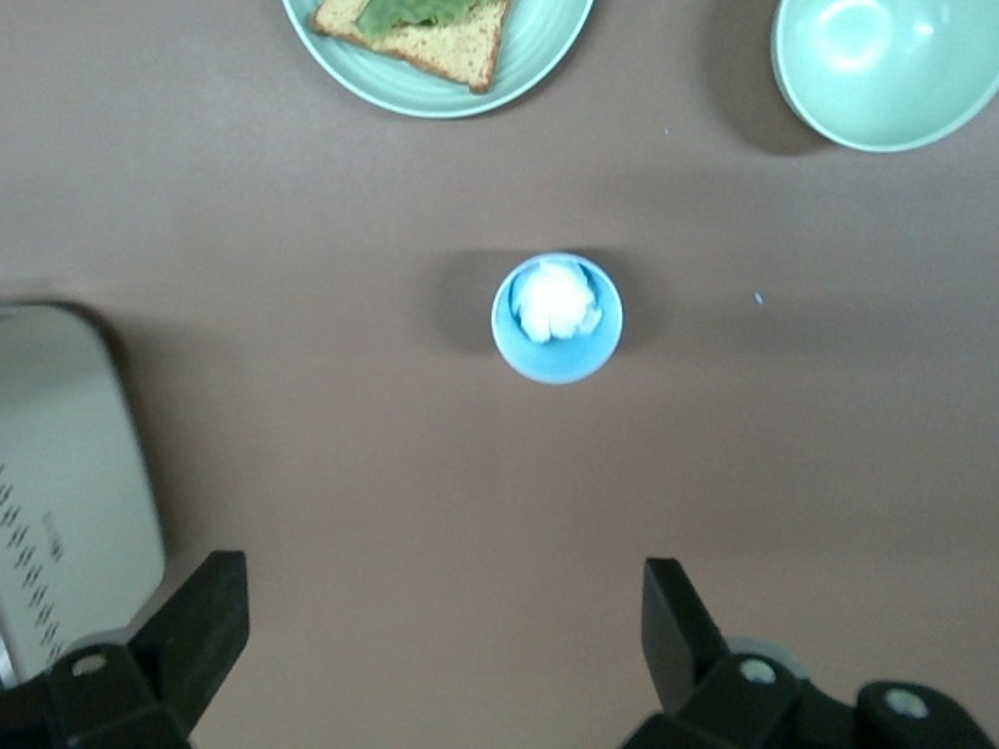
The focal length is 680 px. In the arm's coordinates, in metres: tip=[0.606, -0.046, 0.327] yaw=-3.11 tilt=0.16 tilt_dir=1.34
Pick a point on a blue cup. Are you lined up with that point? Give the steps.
Blue cup: at (565, 358)
Where the gripper would land: (492, 317)
Error right in the picture ≈ 0.049 m
Error up in the picture ≈ -0.017 m
Picture right, in the arm's axes = (cos(yaw), sin(yaw)) = (cos(-3.11), sin(-3.11)) = (-1.000, -0.032)
Picture up, in the arm's axes = (-sin(yaw), cos(yaw)) = (0.032, -1.000)
Move = error right × picture right + error up × picture up = 0.049 × (-1.000, -0.032) + (-0.017) × (0.032, -1.000) = (-0.050, 0.015) m
Target = tip + move = (0.606, -0.046) + (-0.050, 0.015) = (0.556, -0.031) m
Distance to move = √((-0.050)² + 0.015²) = 0.052 m
Lined up (within 0.02 m)? 0.052 ≥ 0.02, so no
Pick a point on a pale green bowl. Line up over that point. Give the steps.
Pale green bowl: at (902, 14)
Where the gripper would land: (492, 317)
Error right in the picture ≈ 0.255 m
Error up in the picture ≈ 0.190 m
Picture right, in the arm's axes = (cos(yaw), sin(yaw)) = (cos(-3.11), sin(-3.11)) = (-1.000, -0.032)
Picture up, in the arm's axes = (-sin(yaw), cos(yaw)) = (0.032, -1.000)
Move = error right × picture right + error up × picture up = 0.255 × (-1.000, -0.032) + 0.190 × (0.032, -1.000) = (-0.249, -0.198) m
Target = tip + move = (0.606, -0.046) + (-0.249, -0.198) = (0.357, -0.244) m
Distance to move = √((-0.249)² + (-0.198)²) = 0.318 m
Lined up to begin with (within 0.02 m)? 0.318 ≥ 0.02, so no
